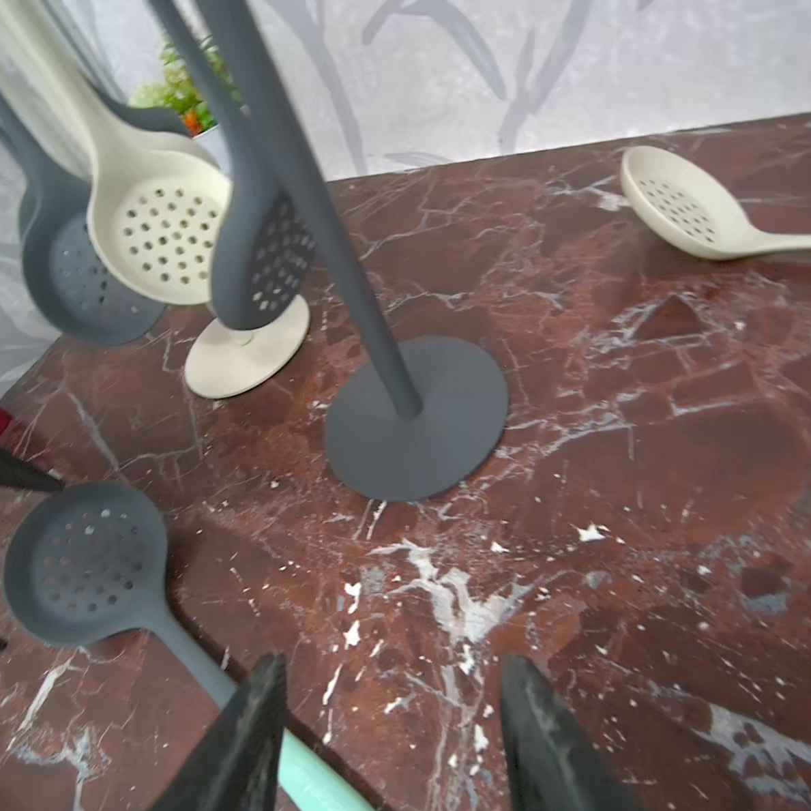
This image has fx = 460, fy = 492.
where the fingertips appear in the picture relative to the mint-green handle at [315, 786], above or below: Above
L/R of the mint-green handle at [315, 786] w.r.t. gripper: Left
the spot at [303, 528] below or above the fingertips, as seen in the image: Above
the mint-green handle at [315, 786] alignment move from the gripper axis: 35mm left, 155mm down
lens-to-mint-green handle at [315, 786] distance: 216mm
